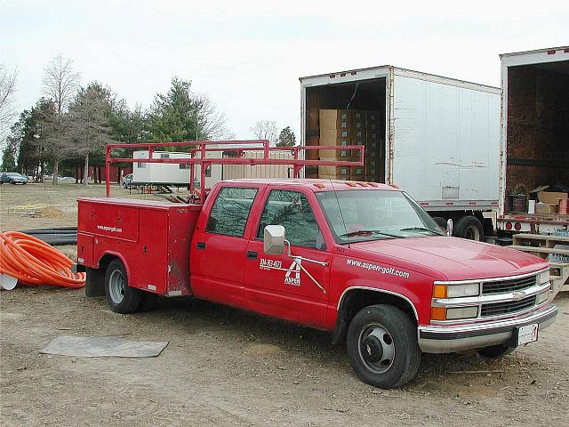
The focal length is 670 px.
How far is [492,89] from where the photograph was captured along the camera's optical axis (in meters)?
15.4

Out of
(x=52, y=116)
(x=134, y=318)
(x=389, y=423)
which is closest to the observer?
(x=389, y=423)

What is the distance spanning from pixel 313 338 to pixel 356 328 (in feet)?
5.14

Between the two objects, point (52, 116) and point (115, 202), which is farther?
point (52, 116)

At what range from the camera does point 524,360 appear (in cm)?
654

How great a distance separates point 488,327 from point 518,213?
6455mm

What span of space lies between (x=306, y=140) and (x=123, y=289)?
6.49 meters

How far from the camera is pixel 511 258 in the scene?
6035 mm

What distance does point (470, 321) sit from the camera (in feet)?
17.5

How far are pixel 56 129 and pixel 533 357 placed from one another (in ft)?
194

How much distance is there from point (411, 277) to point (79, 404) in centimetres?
278

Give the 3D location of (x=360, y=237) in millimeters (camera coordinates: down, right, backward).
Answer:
(217, 700, -6191)

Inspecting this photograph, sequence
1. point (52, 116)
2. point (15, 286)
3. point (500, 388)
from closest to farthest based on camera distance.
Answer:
point (500, 388) < point (15, 286) < point (52, 116)

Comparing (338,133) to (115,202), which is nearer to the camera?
(115,202)

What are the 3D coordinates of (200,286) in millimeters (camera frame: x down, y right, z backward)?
(792, -919, -7355)

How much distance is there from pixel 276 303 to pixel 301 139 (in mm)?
7888

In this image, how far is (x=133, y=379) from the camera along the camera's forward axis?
19.2 feet

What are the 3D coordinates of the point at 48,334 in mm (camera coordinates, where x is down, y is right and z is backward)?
(1345, -2617, -7457)

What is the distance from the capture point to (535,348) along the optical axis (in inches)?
275

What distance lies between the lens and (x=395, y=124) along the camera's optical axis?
12.7 metres

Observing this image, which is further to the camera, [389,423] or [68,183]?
[68,183]

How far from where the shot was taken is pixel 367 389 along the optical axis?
5.62 m

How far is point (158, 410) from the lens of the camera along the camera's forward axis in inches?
200
